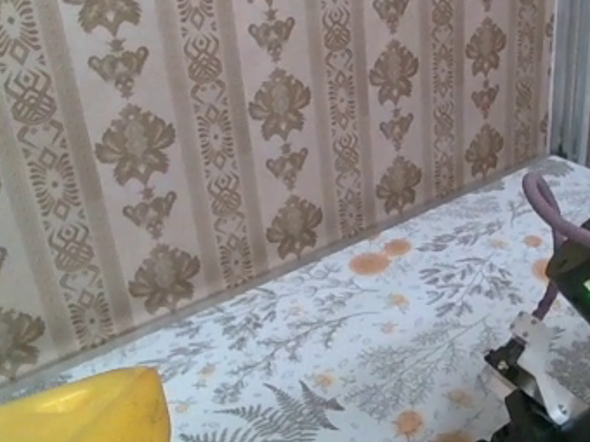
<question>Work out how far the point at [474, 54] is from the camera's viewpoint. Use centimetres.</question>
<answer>77.0 cm</answer>
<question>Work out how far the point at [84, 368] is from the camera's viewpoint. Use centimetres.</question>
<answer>60.9 cm</answer>
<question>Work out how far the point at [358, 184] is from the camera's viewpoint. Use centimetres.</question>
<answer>75.4 cm</answer>
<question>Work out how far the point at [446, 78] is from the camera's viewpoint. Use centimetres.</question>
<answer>76.4 cm</answer>
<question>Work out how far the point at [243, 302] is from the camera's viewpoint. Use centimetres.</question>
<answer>65.8 cm</answer>
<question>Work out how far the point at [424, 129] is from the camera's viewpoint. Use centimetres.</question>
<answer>77.6 cm</answer>
